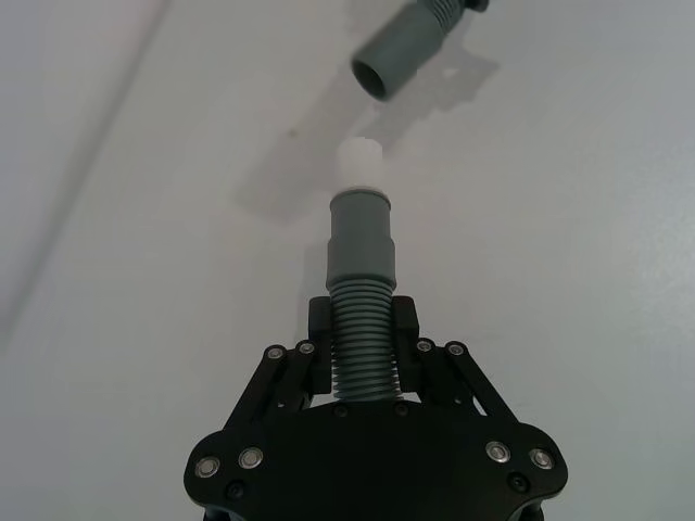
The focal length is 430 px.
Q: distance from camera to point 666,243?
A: 19.7 centimeters
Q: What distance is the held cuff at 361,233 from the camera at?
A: 16.1 centimeters
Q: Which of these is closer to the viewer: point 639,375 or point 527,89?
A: point 639,375
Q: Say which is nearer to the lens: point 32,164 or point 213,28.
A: point 32,164
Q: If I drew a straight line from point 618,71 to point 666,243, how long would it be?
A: 11.1 centimeters
